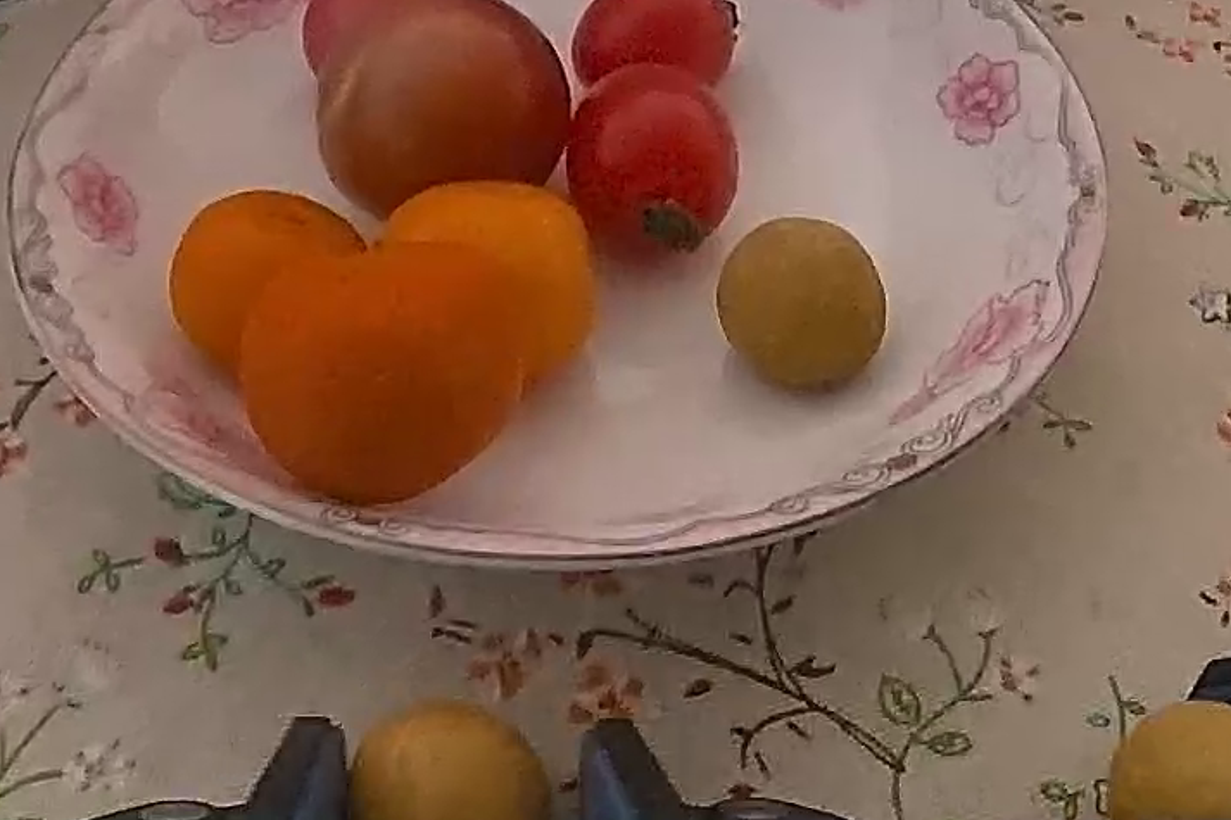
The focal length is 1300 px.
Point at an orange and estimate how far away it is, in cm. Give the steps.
Location: (259, 230)
Opposite edges: (179, 326), (310, 201)
Size in pixels = sqrt((310 - 179)**2 + (326 - 201)**2) = 181 px
True size ~ 2.8 cm
Distance from the camera = focal length * true size / size in pixels = 1300 * 2.8 / 181 = 20.1 cm
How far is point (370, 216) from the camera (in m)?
0.220
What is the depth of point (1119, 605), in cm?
17.9
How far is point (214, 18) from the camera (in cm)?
24.4
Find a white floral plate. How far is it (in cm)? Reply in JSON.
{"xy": [891, 90], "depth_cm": 23.1}
